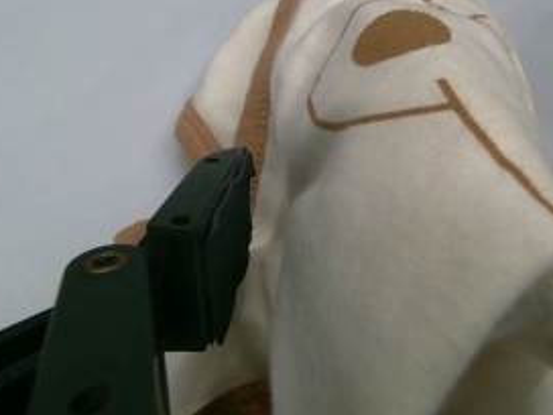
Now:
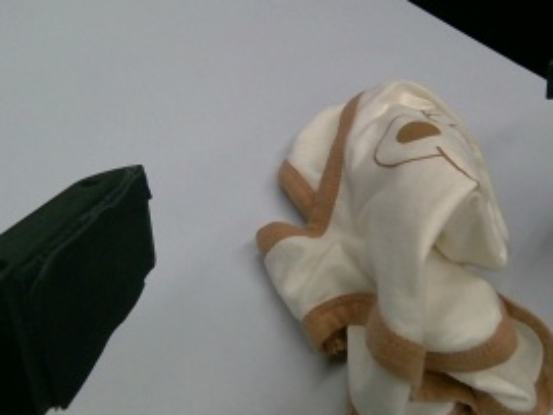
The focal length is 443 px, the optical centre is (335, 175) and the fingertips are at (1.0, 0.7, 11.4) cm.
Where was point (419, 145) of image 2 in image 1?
[397, 72]
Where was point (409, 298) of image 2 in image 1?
out of view
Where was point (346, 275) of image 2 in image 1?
[262, 344]
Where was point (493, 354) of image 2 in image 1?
out of view
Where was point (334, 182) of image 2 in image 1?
[256, 137]
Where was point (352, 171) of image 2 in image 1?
[279, 122]
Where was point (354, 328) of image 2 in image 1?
out of view
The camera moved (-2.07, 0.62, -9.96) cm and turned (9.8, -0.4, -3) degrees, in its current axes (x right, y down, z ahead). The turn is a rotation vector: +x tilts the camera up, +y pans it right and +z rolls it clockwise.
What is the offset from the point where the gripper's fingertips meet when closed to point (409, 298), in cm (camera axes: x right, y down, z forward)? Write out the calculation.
Match in image 1: out of view, so can't triangulate
Estimated depth ~ 13.9 cm
Right of the camera = (x - centre x) * depth / focal length = (409 - 335) * 13.9 / 443 = 2.3 cm
Down from the camera = (y - centre y) * depth / focal length = (298 - 175) * 13.9 / 443 = 3.9 cm
Offset = (right, down, depth) - fingertips = (2.3, 3.9, 13.9) - (1.0, 0.7, 11.4) = (1.3, 3.2, 2.5) cm
Between the fingers? no
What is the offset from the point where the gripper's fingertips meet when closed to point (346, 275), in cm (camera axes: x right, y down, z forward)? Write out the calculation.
Match in image 1: (262, 344)
Lens distortion: small
With the camera's turn undone = (262, 344) rotated by (-9.8, 0.4, 3) degrees = (248, 433)
Disparity in y = 433 - 275 = 158 px
Pixels from centre = 433 - 175 = 258 px
Depth = (focal length * move down - pixels from centre * move ahead) / disparity = (443 * 0.62 - 258 * (-9.96)) / 158 = (274.66 - (-2569.68)) / 158 = 2844.34 / 158 = 18.0 cm
Right of the camera = (x - centre x) * depth / focal length = (346 - 335) * 18.0 / 443 = 0.4 cm
Down from the camera = (y - centre y) * depth / focal length = (275 - 175) * 18.0 / 443 = 4.1 cm
Offset = (right, down, depth) - fingertips = (0.4, 4.1, 18.0) - (1.0, 0.7, 11.4) = (-0.6, 3.4, 6.6) cm
Between the fingers? no
